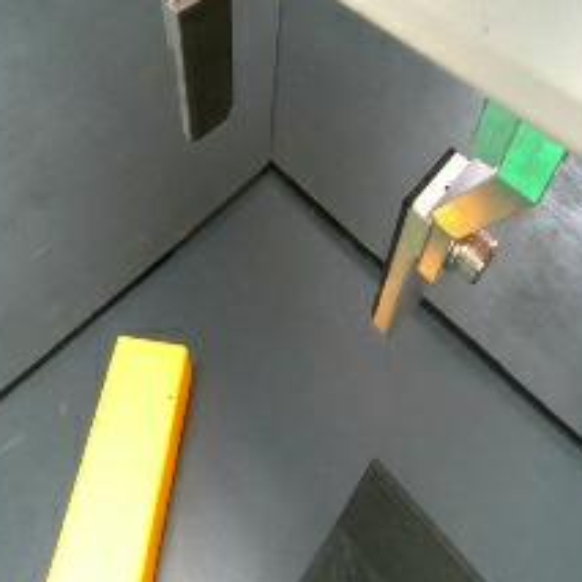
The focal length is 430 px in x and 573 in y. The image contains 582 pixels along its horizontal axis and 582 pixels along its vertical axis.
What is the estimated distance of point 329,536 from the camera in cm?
26.1

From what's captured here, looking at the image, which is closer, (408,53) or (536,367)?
(536,367)

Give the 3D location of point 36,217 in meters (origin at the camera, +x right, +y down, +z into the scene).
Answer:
(-0.182, -0.040, 0.293)

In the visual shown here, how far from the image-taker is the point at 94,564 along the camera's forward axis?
0.220 m

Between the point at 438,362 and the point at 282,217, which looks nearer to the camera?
the point at 438,362

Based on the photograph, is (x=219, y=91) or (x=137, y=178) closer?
(x=219, y=91)

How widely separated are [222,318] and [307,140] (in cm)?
14.9

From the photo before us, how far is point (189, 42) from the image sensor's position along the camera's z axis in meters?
0.143

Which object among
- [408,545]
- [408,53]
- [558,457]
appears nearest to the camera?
[408,545]

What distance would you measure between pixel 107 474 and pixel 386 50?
320 mm

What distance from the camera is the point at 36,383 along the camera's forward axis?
0.298 metres

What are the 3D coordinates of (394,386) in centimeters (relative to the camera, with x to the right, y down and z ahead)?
(7.5, 5.2, 31.8)

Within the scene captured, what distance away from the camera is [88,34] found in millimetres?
307

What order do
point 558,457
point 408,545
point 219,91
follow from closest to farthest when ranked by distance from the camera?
1. point 219,91
2. point 408,545
3. point 558,457

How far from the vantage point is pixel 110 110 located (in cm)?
31.9

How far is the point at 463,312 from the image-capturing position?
0.332m

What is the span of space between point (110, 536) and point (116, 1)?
285 mm

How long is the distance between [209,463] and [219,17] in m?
0.210

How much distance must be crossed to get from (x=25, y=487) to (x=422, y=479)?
0.259 m

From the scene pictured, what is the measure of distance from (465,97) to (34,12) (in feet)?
1.049

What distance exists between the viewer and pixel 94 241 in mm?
317

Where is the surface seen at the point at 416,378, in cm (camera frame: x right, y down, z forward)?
(9.2, 4.9, 32.3)

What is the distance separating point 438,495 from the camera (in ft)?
0.932
